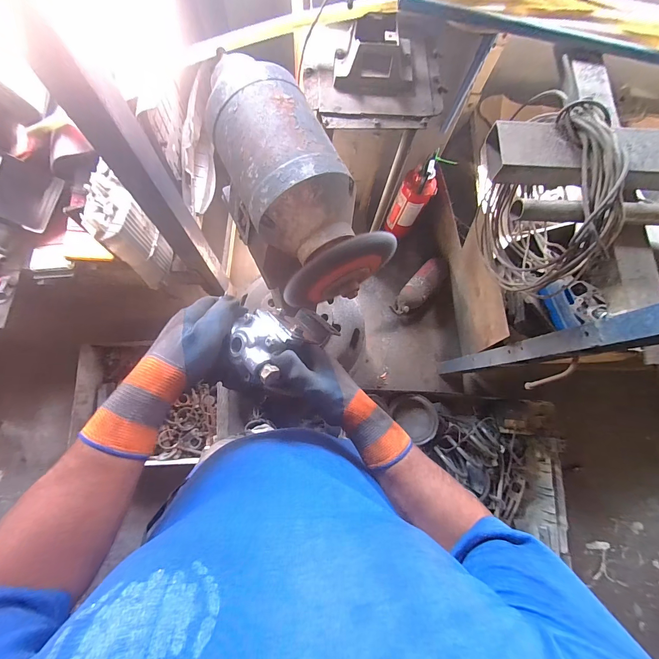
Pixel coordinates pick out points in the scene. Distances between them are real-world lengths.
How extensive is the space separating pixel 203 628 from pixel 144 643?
0.03 metres

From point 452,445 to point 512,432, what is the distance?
250 mm

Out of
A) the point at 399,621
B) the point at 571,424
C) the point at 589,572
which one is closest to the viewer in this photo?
the point at 399,621

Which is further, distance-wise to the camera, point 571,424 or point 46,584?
point 571,424

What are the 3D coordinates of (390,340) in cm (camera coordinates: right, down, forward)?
(27.7, 5.2, 141.8)

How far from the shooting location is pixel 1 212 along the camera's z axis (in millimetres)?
1025

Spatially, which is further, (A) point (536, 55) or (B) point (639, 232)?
(A) point (536, 55)

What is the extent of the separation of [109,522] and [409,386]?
48.89 inches

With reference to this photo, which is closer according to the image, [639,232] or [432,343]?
[639,232]

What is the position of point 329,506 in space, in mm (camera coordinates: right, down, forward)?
(0, 151, 267)

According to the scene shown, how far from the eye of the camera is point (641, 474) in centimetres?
132.6

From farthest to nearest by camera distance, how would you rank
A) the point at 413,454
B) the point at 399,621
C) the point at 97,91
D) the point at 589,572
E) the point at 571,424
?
the point at 571,424 → the point at 589,572 → the point at 97,91 → the point at 413,454 → the point at 399,621

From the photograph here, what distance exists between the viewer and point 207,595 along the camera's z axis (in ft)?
0.57

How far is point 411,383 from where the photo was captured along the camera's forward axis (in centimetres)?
139.2

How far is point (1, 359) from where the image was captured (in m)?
1.42

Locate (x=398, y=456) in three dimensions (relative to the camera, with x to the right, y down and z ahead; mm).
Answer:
(75, 138, 341)

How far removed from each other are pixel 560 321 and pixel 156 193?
3.776 feet

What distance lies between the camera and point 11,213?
3.407ft

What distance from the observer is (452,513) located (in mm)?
317

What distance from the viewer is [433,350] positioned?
4.673 ft

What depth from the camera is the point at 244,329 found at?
344 millimetres

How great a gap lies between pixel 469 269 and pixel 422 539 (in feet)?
3.53

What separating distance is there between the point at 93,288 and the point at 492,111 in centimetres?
174.5
